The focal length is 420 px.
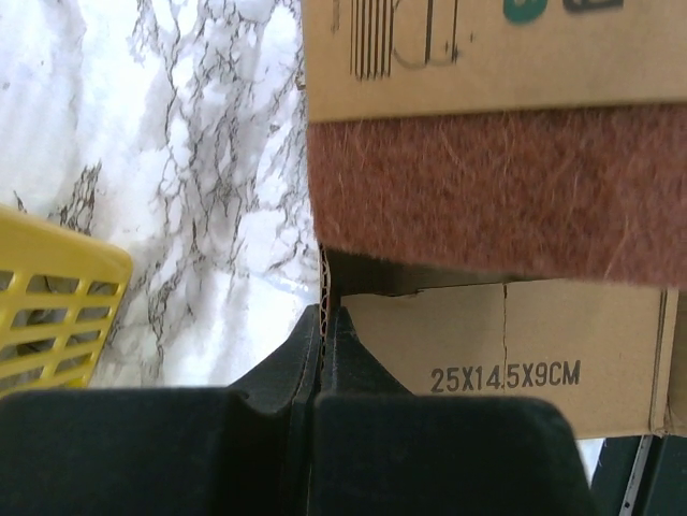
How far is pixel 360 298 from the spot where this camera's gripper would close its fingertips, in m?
0.027

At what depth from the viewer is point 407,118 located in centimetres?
8.8

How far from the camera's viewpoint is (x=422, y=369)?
176 mm

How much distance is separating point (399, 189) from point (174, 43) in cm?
26.4

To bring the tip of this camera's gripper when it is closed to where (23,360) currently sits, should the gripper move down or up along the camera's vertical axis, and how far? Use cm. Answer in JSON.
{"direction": "down", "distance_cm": 2.4}

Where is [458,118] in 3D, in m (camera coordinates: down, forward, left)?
(-0.029, 0.083, -0.022)

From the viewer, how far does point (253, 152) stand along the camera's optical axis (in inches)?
11.00

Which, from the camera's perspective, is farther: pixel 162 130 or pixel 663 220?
pixel 162 130

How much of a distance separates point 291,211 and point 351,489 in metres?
0.257

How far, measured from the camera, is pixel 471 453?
3.1 cm

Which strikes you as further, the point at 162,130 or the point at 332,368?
the point at 162,130

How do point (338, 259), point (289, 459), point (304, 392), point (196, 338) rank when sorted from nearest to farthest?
point (289, 459) → point (304, 392) → point (338, 259) → point (196, 338)

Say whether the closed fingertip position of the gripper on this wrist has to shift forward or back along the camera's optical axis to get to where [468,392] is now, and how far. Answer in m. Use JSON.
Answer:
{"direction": "forward", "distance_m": 0.028}

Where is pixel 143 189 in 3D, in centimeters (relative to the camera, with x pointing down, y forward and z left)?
(-4.9, 27.7, 13.4)

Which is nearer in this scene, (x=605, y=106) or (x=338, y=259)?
(x=605, y=106)

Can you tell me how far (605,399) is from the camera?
0.592ft

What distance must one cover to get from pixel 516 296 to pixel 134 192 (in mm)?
242

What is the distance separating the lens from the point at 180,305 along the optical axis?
0.898 feet

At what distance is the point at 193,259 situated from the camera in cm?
27.5

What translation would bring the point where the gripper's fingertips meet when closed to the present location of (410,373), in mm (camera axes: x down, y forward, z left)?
(28, 27, -33)

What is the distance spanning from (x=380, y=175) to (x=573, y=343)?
13.2cm

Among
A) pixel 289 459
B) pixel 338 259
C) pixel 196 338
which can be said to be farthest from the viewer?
pixel 196 338

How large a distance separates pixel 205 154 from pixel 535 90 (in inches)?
9.59

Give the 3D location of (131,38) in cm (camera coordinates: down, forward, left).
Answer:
(-15.2, 28.1, 14.5)

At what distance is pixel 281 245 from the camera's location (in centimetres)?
27.7

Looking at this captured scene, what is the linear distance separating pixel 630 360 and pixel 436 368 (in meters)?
0.084

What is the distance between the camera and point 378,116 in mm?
91
